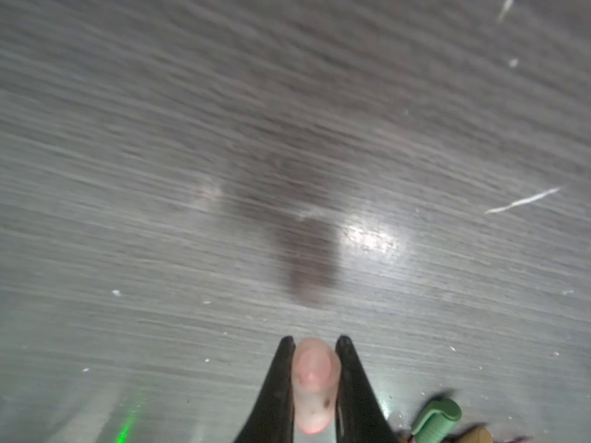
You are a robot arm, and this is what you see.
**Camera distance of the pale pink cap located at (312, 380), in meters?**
0.072

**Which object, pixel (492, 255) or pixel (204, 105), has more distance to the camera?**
pixel (492, 255)

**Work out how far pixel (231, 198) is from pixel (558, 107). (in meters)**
0.100

